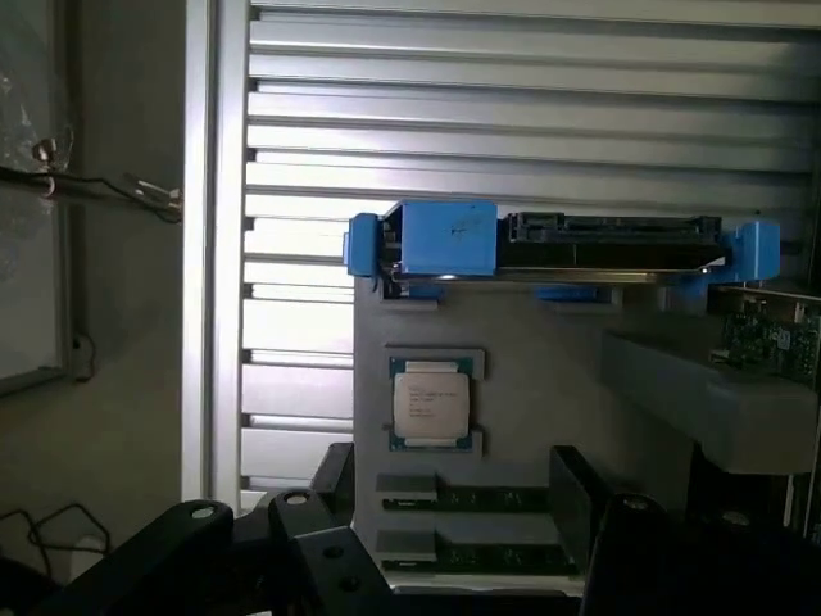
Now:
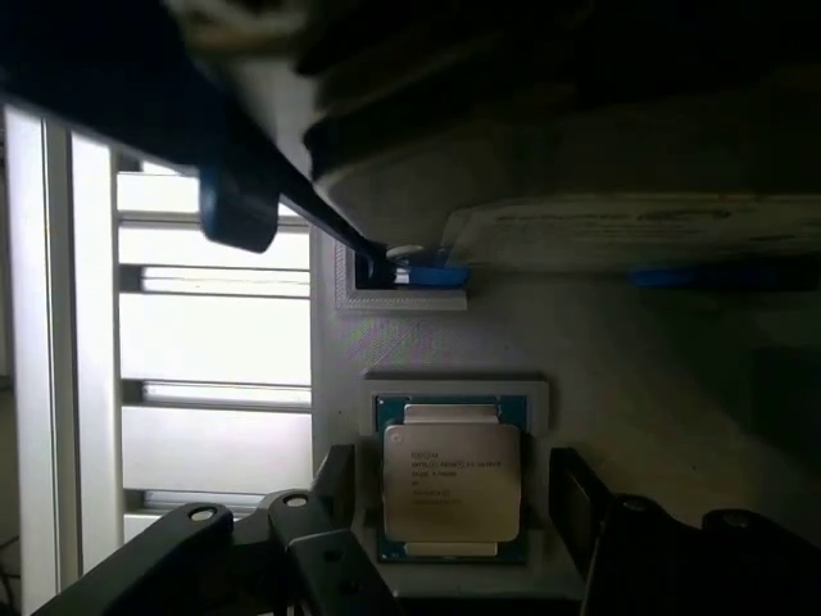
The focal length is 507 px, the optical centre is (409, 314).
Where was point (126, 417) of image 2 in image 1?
[244, 371]
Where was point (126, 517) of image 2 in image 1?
[242, 430]
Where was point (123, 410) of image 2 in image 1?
[243, 367]
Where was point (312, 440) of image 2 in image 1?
[353, 384]
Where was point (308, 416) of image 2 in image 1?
[350, 370]
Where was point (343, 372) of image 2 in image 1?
[371, 345]
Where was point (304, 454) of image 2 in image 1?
[348, 393]
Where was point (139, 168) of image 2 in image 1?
[255, 228]
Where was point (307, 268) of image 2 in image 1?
[351, 286]
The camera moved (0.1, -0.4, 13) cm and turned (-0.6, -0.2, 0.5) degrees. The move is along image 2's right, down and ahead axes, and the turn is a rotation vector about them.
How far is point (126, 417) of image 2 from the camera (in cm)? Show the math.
In image 1: (244, 371)
Lens distortion: small
With the camera's turn undone = (244, 371) rotated by (0.6, 0.2, -0.5) degrees = (247, 367)
Disparity in x = 247 - 126 = 121 px
Pixels from centre = 247 - 409 = -162 px
Depth = (focal length × move right - pixels from centre × move ahead) / disparity = (507 × 0.1 - (-162) × 13) / 121 = (50.7 - (-2106)) / 121 = 2156.7 / 121 = 17.8 cm
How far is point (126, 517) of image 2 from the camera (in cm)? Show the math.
In image 1: (242, 430)
Lens distortion: small
With the camera's turn undone = (242, 430) rotated by (0.6, 0.2, -0.5) degrees = (245, 426)
Disparity in x = 245 - 126 = 119 px
Pixels from centre = 245 - 409 = -164 px
Depth = (focal length × move right - pixels from centre × move ahead) / disparity = (507 × 0.1 - (-164) × 13) / 119 = (50.7 - (-2132)) / 119 = 2182.7 / 119 = 18.3 cm
